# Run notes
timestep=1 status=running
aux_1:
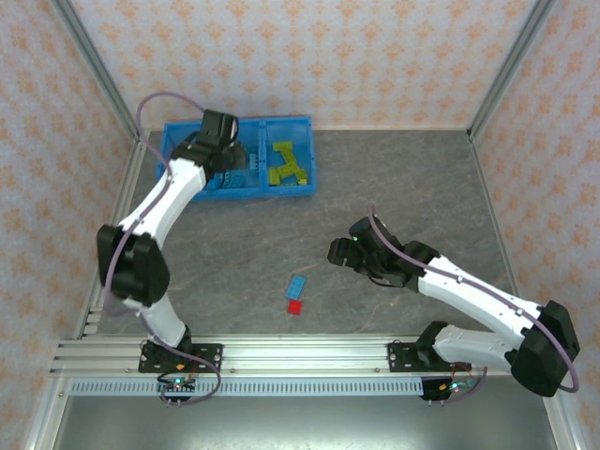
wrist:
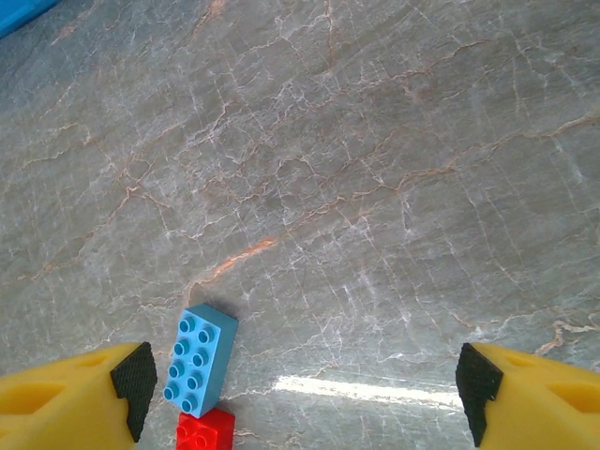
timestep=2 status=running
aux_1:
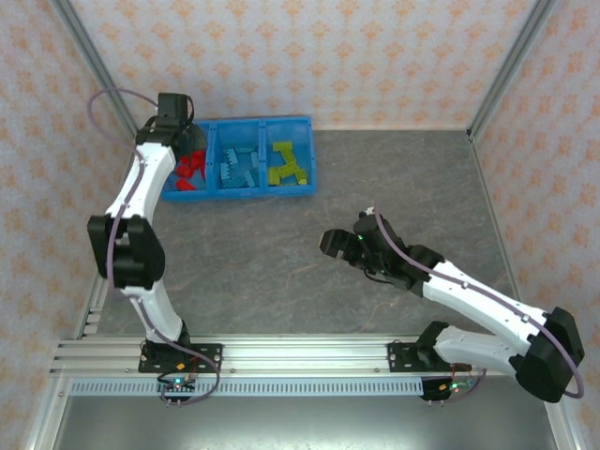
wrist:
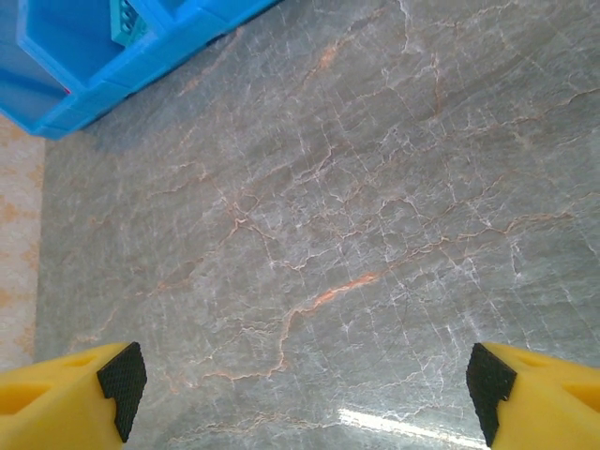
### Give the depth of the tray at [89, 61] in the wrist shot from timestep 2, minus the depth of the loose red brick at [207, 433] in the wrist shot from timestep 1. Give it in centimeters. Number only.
16.6

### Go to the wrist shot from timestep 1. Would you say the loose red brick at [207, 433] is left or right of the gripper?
left

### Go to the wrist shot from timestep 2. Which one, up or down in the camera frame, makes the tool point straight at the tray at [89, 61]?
up

